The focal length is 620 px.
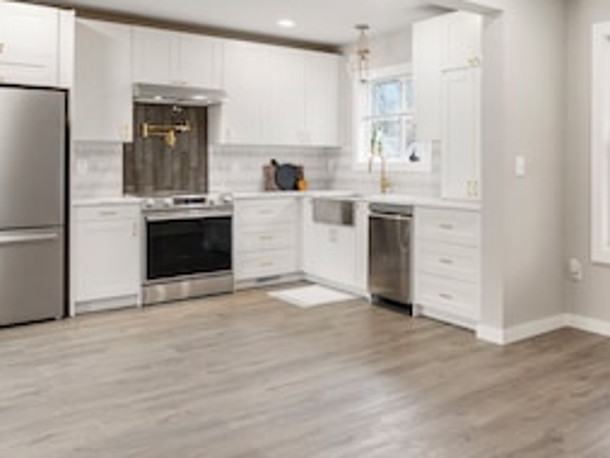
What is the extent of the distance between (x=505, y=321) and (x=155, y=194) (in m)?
3.88

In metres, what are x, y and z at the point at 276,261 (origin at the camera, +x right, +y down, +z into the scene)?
(-0.20, 0.31, 6.68)

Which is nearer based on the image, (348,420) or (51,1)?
(348,420)

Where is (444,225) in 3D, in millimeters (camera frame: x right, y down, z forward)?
(1095, -25, 4699)

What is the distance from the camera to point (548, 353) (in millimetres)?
3807

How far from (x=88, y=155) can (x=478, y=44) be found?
12.0ft

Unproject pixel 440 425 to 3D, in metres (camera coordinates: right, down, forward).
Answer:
(0.65, 0.91, 2.93)

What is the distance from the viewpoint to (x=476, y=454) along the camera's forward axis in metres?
2.60

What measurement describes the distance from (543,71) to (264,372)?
273 cm

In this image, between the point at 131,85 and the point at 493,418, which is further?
the point at 131,85

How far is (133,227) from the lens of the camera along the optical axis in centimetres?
598

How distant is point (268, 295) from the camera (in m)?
6.24

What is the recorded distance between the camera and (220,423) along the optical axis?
325 centimetres

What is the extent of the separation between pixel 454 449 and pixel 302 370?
1.41 m

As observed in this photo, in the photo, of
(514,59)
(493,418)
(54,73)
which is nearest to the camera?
(493,418)

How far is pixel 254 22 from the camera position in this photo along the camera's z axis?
6.23 metres

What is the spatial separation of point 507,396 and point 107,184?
439 centimetres

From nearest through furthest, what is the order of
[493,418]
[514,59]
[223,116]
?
[493,418], [514,59], [223,116]

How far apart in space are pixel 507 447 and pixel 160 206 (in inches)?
163

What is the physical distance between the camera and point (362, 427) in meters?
3.01

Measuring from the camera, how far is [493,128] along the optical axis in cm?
409

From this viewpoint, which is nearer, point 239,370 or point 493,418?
point 493,418

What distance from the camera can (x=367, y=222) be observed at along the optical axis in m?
5.64
